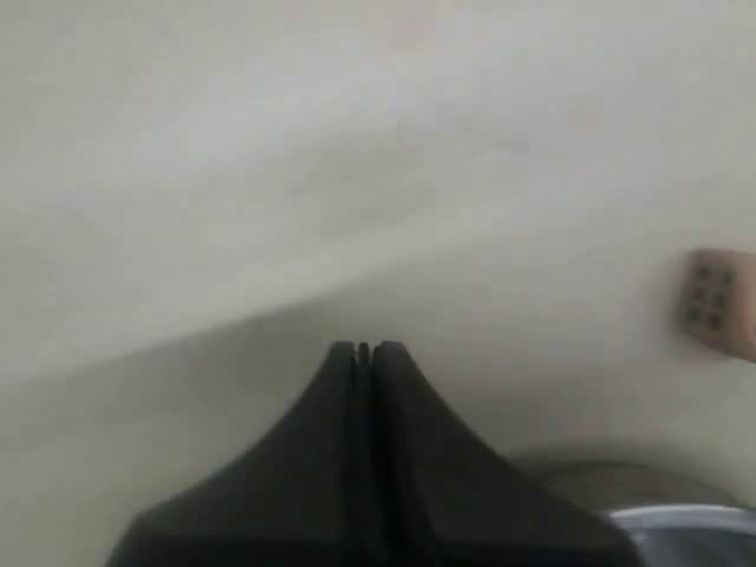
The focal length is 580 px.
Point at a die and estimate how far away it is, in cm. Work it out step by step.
Position in the image: (715, 301)
Edges: (715, 249), (715, 351)
Apparent size = 351 - 249 = 102 px
Real size ≈ 3.1 cm
Distance from the camera = focal length * real size / apparent size = 580 * 3.1 / 102 = 17.6 cm
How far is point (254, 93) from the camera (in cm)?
18.0
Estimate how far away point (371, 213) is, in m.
0.184
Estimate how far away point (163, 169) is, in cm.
18.2
